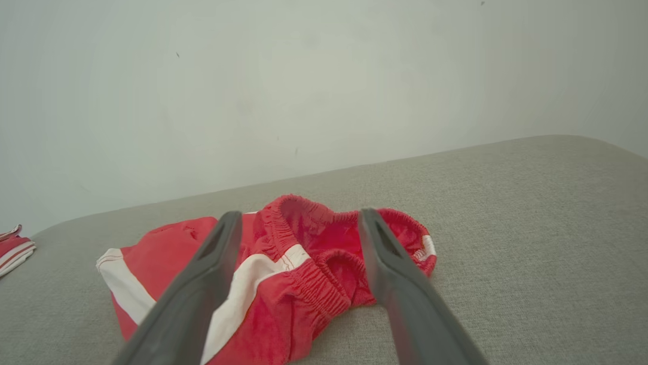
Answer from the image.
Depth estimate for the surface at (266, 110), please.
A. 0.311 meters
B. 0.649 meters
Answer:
B. 0.649 meters
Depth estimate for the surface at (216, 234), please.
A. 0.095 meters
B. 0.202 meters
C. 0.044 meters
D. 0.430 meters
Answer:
A. 0.095 meters
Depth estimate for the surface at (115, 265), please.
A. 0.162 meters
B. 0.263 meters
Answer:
B. 0.263 meters
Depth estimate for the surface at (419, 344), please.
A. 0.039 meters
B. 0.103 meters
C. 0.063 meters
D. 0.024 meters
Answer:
C. 0.063 meters
